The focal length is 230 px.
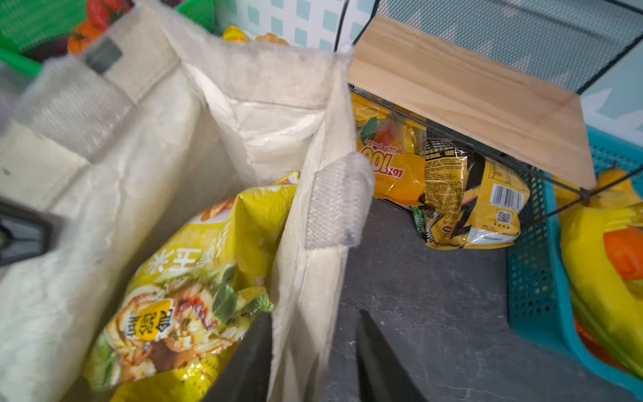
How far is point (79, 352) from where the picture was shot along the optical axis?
0.127m

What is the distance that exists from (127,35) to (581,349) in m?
0.425

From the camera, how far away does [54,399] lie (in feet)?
0.395

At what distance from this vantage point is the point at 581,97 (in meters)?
0.374

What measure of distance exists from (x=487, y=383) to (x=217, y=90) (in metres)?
0.420

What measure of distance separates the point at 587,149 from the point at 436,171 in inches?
5.81

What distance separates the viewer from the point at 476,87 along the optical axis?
0.284 m

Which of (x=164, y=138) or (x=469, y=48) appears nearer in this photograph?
(x=164, y=138)

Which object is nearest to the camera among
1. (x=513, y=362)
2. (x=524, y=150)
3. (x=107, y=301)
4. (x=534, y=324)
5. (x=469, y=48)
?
(x=107, y=301)

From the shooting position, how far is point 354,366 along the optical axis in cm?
6.9

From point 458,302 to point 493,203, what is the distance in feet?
0.452

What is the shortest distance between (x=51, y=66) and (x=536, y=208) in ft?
1.495

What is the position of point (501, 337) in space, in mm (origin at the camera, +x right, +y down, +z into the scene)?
(243, 172, 330)

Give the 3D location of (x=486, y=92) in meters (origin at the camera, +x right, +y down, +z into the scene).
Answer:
(0.196, -0.122, 0.282)

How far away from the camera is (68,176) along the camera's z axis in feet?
0.373

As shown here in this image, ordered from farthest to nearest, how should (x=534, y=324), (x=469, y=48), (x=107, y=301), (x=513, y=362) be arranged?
(x=469, y=48) > (x=513, y=362) > (x=534, y=324) > (x=107, y=301)

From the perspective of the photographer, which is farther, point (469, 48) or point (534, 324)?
point (469, 48)

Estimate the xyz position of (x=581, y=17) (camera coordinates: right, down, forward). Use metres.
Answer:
(0.345, -0.229, 0.316)

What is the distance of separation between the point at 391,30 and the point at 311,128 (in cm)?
26.5

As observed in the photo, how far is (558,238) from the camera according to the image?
28.3cm

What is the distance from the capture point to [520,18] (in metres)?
0.341

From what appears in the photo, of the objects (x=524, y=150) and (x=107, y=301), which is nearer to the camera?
(x=107, y=301)

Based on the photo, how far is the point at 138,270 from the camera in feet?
0.483
